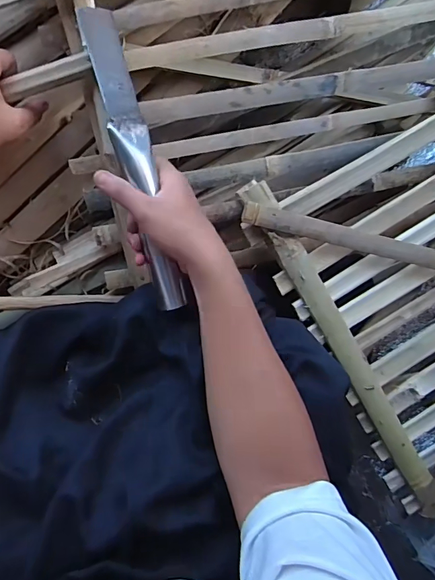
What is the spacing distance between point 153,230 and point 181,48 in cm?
18.4

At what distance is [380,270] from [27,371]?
0.422m

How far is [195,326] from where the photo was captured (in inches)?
15.29

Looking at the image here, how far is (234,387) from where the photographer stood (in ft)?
1.181

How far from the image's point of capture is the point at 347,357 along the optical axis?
1.639ft

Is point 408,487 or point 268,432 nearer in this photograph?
point 268,432

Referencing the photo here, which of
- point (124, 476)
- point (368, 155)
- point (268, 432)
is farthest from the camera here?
point (368, 155)

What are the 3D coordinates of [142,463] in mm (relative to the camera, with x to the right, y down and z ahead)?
(-71, 165, 392)

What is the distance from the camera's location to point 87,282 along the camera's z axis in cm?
47.8

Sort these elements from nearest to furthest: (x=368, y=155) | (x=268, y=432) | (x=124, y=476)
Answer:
(x=268, y=432), (x=124, y=476), (x=368, y=155)

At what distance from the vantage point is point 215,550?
371 millimetres

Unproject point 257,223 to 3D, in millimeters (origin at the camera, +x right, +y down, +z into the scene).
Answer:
(43, -71, 438)

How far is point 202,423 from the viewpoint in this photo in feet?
1.279

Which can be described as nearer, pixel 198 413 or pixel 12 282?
pixel 198 413

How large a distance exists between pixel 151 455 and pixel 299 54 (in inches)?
20.99

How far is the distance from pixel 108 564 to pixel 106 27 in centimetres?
48.8

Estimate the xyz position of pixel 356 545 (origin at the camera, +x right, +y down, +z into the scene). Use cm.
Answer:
(10.1, 18.5, 29.8)

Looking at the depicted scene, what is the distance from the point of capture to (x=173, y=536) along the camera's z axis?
38.5 centimetres

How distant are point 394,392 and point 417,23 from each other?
43.5cm

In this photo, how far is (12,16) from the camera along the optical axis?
0.380 metres

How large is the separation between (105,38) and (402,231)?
1.236 feet

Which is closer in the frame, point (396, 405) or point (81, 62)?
point (81, 62)

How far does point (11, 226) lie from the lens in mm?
468
